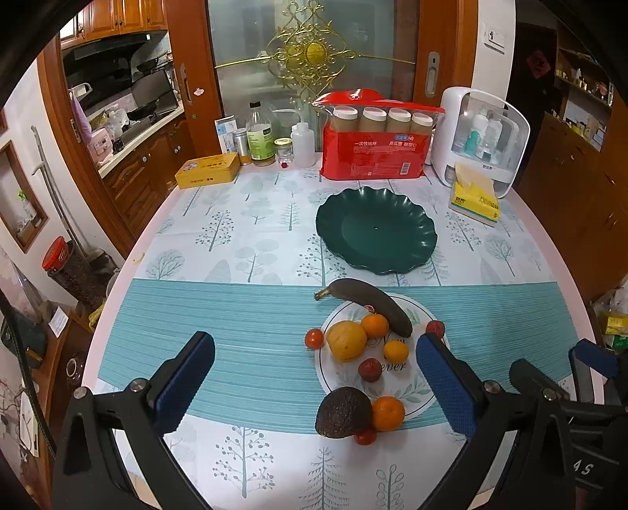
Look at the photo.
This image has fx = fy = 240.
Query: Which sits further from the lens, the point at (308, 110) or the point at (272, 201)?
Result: point at (308, 110)
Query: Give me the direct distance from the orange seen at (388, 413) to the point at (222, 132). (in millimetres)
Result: 799
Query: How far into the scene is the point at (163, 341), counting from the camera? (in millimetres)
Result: 333
